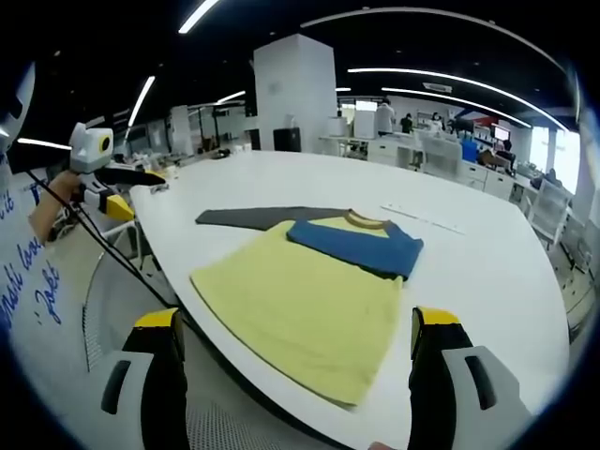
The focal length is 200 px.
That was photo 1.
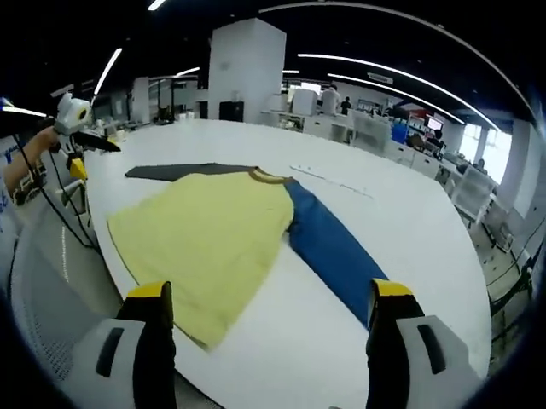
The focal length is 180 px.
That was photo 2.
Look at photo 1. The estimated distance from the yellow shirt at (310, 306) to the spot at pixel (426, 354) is 248mm.
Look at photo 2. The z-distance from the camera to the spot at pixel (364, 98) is 5114mm.
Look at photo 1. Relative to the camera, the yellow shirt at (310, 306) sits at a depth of 296mm.
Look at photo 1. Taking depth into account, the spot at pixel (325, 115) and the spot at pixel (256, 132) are 1346mm apart.
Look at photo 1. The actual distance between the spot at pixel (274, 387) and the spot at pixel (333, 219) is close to 427mm.
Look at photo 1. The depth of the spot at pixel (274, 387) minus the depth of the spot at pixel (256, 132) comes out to -3255mm.
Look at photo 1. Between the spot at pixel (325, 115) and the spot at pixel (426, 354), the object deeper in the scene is the spot at pixel (325, 115).
